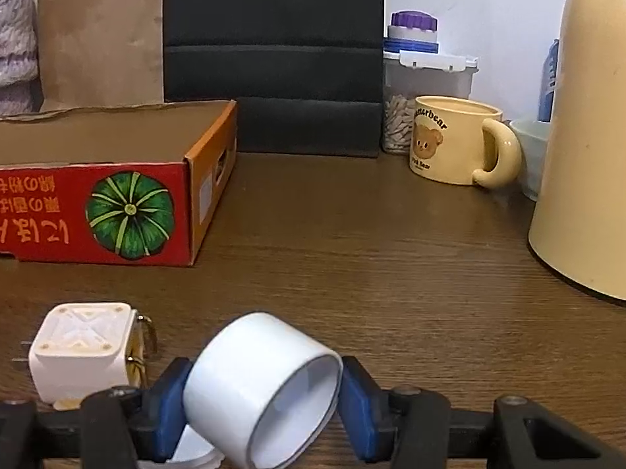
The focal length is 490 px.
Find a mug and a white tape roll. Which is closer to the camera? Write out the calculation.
Mug: pixel (460, 144), depth ~ 44.9 cm
White tape roll: pixel (262, 388), depth ~ 11.4 cm
Comparison: 11.4 < 44.9
Closer: white tape roll
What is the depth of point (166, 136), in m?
0.499
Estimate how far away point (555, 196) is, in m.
0.299
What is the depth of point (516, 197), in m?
0.440
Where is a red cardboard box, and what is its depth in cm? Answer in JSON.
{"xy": [123, 186], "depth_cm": 28.8}
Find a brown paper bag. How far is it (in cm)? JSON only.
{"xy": [97, 4], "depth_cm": 56.3}
